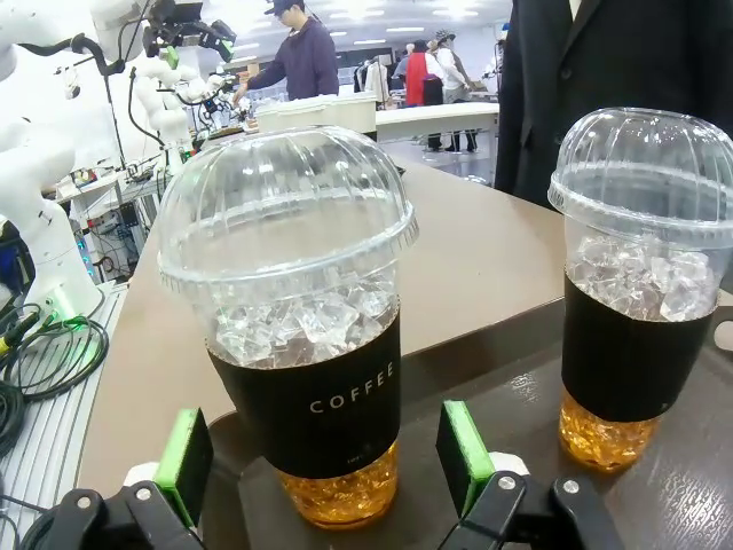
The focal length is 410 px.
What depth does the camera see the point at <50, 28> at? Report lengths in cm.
51.9
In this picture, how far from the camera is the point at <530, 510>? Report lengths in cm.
8.8
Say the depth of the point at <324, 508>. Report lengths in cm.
16.4
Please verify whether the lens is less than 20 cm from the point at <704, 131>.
Yes.
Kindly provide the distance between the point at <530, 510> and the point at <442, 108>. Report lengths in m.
2.613
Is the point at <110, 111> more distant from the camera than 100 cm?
Yes.
